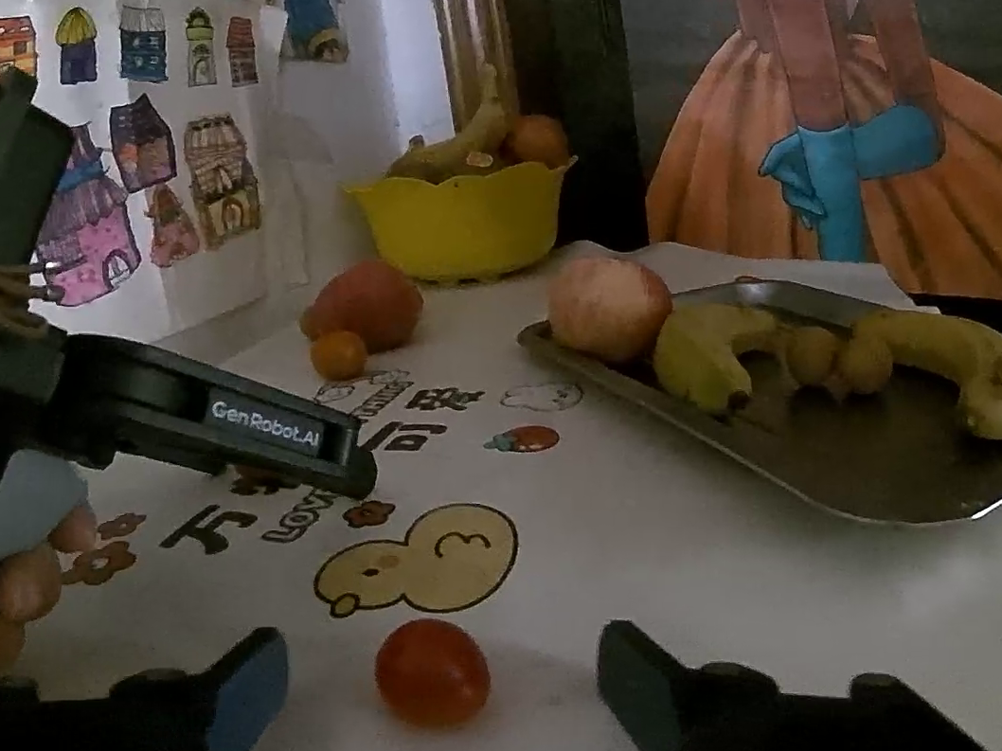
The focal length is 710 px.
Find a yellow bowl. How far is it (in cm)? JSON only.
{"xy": [474, 226], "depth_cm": 56.3}
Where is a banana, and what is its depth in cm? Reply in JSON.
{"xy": [979, 359], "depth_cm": 22.0}
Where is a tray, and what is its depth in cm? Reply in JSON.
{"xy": [889, 457], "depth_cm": 22.0}
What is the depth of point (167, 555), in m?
0.246
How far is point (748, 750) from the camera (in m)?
0.072
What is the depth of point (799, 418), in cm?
26.6
